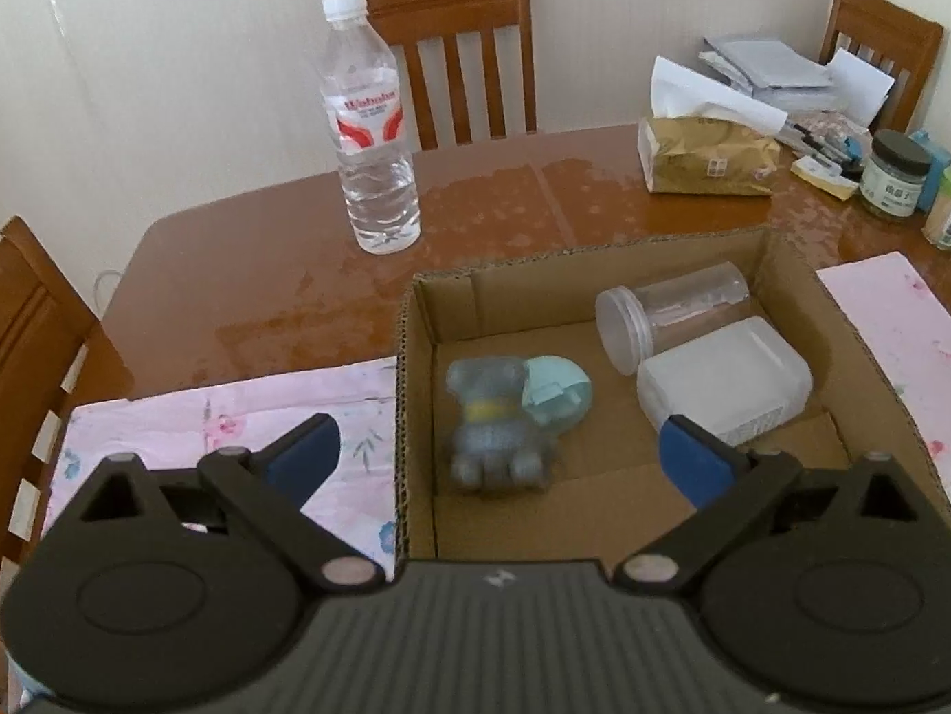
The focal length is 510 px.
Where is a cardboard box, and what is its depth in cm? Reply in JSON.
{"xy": [610, 499], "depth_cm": 25.1}
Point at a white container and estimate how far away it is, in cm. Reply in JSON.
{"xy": [641, 322], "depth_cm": 27.8}
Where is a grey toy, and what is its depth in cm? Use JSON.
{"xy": [499, 449], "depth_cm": 23.6}
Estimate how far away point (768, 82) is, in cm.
93.8
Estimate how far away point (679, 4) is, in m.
1.076
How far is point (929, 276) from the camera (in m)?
0.359
